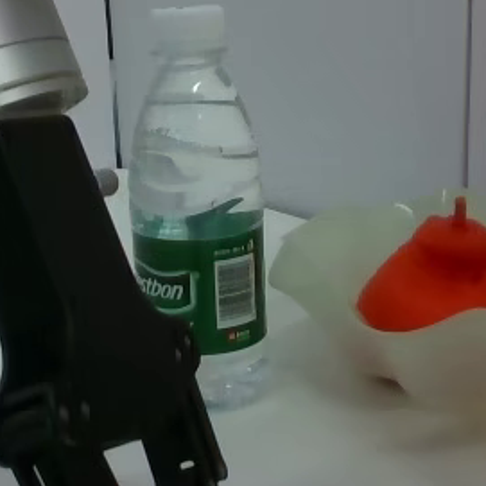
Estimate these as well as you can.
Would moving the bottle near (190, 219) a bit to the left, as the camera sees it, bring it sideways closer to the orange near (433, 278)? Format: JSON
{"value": "no"}
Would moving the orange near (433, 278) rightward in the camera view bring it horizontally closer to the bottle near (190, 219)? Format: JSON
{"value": "no"}
